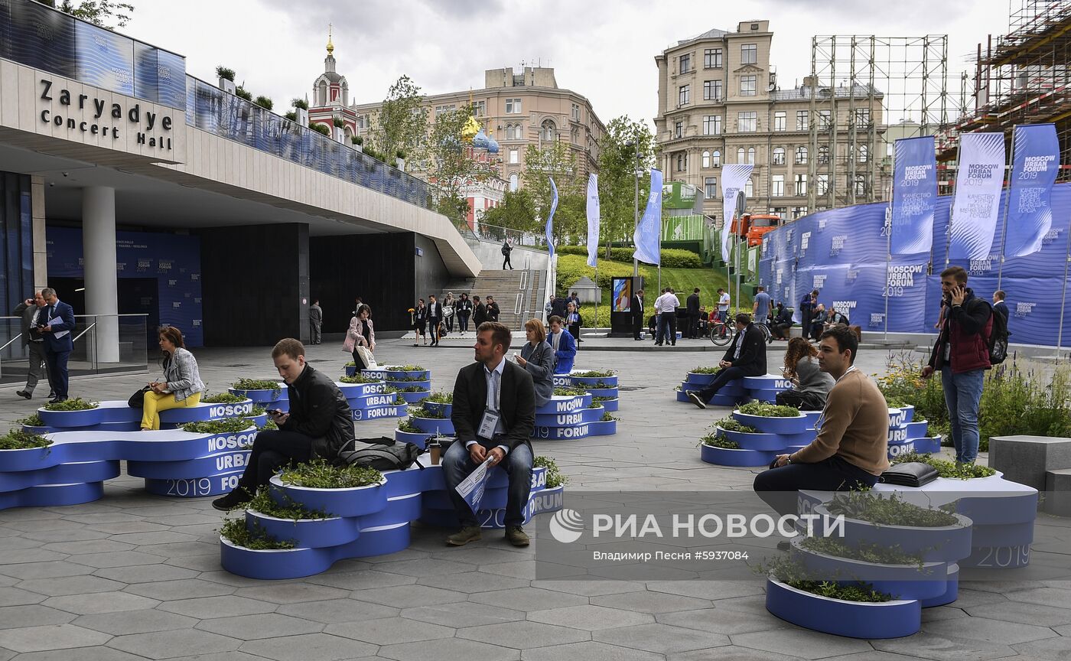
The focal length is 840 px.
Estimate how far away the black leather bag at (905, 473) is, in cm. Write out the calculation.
Edge pixels: (881, 474), (938, 474)
Physical span ≈ 34.8 cm
Span in pixels = 938 − 881 = 57 px
Distance from the camera = focal length × physical span / span in pixels = 840 × 34.8 / 57 = 512.8 cm
